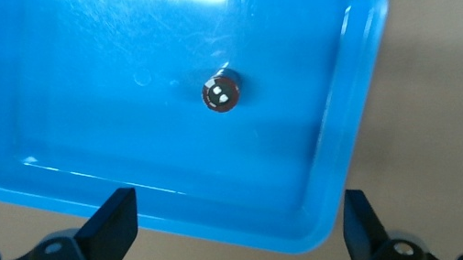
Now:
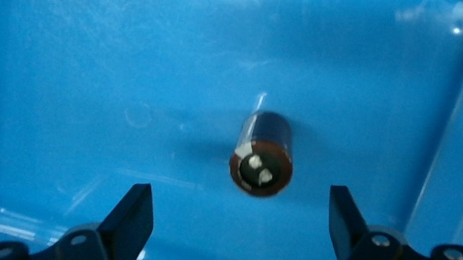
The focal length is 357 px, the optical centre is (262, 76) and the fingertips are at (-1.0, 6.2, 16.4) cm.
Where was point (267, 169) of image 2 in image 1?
[224, 94]
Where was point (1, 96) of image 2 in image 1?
[49, 72]
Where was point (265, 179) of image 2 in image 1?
[223, 100]
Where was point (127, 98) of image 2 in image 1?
[135, 66]
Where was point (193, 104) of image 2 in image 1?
[178, 67]
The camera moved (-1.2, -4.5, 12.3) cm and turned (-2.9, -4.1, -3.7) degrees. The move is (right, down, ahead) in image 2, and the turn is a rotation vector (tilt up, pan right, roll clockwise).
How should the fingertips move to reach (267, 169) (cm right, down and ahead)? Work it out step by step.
Match in image 1: (224, 94)
Lens distortion: small
Without the rotation = (224, 94) rotated by (2.9, 4.1, 3.7) degrees = (249, 74)
Shift in y = 74 − 169 = -95 px
Pixels from centre = 74 − 76 = -2 px
Depth = (focal length × move down − pixels from centre × move ahead) / shift = (357 × (-4.5) − (-2) × 12.3) / (-95) = (-1606.5 − (-24.6)) / (-95) = -1581.9 / (-95) = 16.7 cm
Right of the camera = (x − centre x) × depth / focal length = (267 − 262) × 16.7 / 357 = 0.2 cm
Down from the camera = (y − centre y) × depth / focal length = (169 − 76) × 16.7 / 357 = 4.4 cm
From the fingertips = (right, down, depth) − fingertips = (0.2, 4.4, 16.7) − (-1.0, 6.2, 16.4) = (1.2, -1.8, 0.3) cm
Would closing now pinch that exact spot? maybe
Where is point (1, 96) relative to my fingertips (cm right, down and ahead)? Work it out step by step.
Match in image 1: (49, 72)
Lens distortion: small
Without the rotation = (49, 72) rotated by (2.9, 4.1, 3.7) degrees = (83, 42)
Shift in x = 83 − 1 = 82 px
Pixels from centre = 83 − 262 = -179 px
Depth = (focal length × move right − pixels from centre × move ahead) / shift = (357 × (-1.2) − (-179) × 12.3) / 82 = (-428.4 − (-2201.7)) / 82 = 1773.3 / 82 = 21.6 cm
Right of the camera ≈ -16.0 cm
Down from the camera ≈ 1.3 cm
From the fingertips = (right, down, depth) − fingertips = (-16.0, 1.3, 21.6) − (-1.0, 6.2, 16.4) = (-15.0, -4.9, 5.2) cm
Would closing now pinch that exact spot? no
